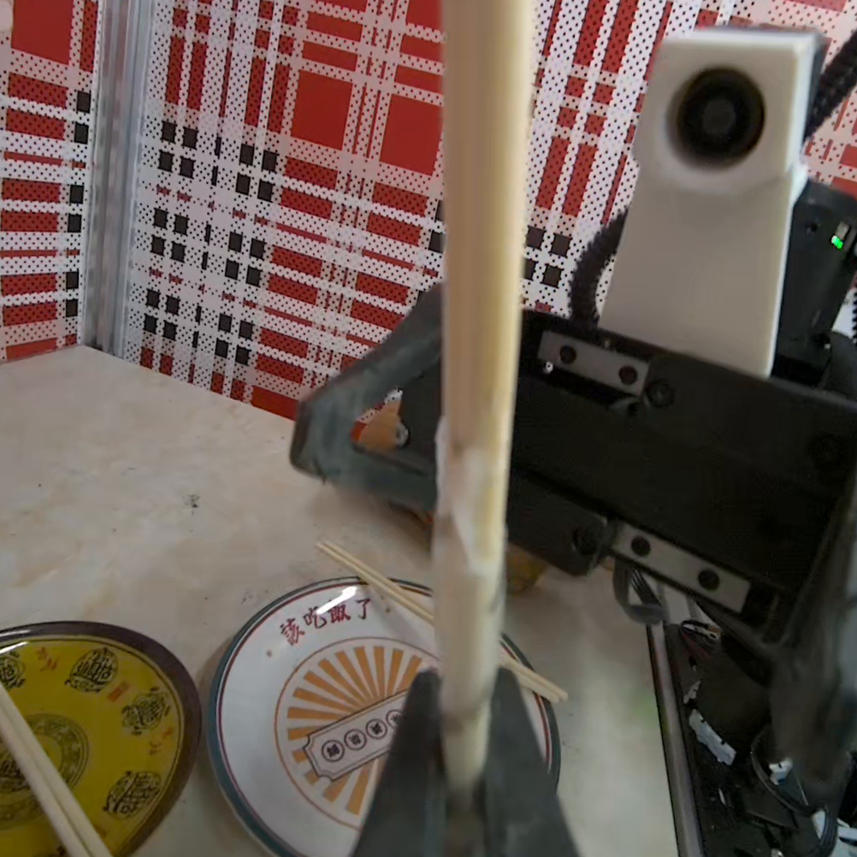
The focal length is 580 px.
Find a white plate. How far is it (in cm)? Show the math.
Pixel: (322, 664)
Endpoints: (250, 832), (364, 585)
Span in pixels = √((364 - 250)² + (832 - 585)²) = 272 px
Physical span ≈ 16.6 cm
Depth = focal length × physical span / span in pixels = 580 × 16.6 / 272 = 35.4 cm
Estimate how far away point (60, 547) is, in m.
0.40
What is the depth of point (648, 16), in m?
0.59
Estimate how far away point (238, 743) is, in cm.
29.2
